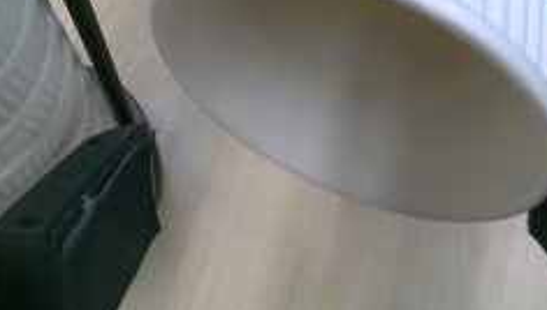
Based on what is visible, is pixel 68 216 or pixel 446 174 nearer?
pixel 68 216

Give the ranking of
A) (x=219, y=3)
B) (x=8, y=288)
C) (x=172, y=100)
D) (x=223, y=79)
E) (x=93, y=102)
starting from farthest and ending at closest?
1. (x=172, y=100)
2. (x=93, y=102)
3. (x=223, y=79)
4. (x=219, y=3)
5. (x=8, y=288)

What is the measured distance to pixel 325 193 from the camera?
238mm

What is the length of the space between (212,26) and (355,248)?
6.13 inches

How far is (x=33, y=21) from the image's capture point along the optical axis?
12.5 centimetres

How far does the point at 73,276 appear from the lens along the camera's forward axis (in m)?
0.07

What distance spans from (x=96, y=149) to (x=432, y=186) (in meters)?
0.07

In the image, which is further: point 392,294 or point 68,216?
point 392,294

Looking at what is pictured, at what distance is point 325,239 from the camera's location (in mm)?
230

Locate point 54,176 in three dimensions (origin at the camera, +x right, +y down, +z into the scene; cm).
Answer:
(-3.2, 0.3, 7.5)

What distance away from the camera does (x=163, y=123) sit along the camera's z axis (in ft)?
0.80

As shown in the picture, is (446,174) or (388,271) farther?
(388,271)

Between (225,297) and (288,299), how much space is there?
0.03 metres

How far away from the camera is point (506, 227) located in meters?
0.24

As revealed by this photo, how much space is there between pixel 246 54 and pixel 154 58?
0.532ft

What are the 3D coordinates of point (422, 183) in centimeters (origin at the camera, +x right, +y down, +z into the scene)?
(3.3, 0.6, 11.0)

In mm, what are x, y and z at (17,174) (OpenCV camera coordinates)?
(-72, 5, 146)

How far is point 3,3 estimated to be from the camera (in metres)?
0.11

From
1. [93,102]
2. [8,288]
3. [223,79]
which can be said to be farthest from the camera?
[93,102]

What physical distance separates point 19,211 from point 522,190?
0.244ft

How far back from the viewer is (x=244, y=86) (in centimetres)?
11.5

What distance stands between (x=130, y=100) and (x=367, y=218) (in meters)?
0.12

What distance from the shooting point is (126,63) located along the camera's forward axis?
256mm
